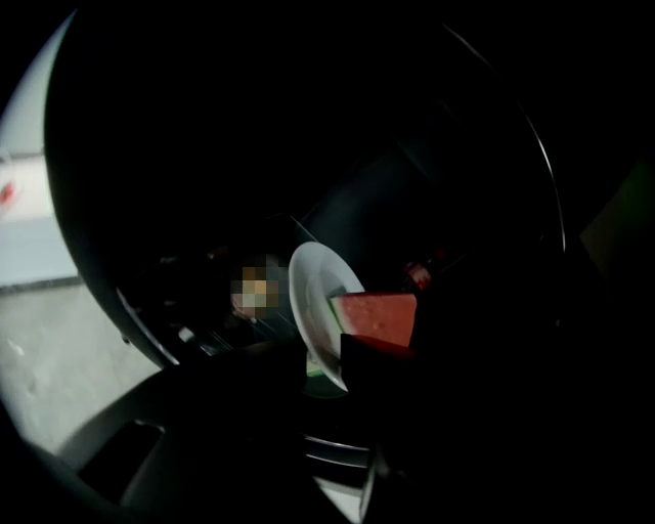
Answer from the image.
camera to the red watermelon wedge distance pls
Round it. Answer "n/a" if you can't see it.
Depth: 12 centimeters.
